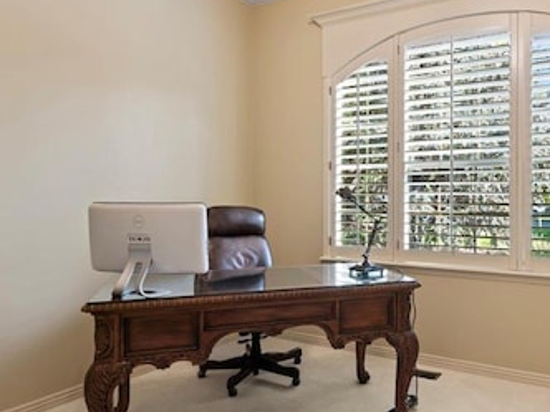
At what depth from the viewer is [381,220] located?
3315 millimetres

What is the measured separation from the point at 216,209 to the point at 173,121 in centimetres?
78

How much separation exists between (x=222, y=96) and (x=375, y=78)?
1.25m

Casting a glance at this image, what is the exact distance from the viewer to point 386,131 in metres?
3.29

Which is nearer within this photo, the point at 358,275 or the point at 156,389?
the point at 358,275

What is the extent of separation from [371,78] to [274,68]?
96cm

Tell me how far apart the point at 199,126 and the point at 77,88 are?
931mm

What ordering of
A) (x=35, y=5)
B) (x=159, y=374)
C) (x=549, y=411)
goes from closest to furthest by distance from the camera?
(x=549, y=411) → (x=35, y=5) → (x=159, y=374)

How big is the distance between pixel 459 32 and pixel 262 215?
1833mm

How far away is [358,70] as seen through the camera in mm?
3439

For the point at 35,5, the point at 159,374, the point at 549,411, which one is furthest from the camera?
the point at 159,374

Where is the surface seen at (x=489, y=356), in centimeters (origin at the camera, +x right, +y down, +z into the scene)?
(140, 98, 281)

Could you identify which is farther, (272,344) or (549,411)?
(272,344)

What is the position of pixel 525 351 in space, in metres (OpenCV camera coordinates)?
(1.57, 0.92, 2.67)

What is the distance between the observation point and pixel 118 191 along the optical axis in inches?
124

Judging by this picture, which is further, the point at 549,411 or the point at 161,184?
the point at 161,184

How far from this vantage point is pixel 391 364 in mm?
3125

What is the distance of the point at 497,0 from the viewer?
2.74 meters

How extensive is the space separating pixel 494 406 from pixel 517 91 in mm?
1881

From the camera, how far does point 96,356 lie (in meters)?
1.97

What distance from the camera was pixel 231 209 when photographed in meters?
3.16

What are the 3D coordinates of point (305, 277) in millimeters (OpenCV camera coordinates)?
(173, 363, 2374)

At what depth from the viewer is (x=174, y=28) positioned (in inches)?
136
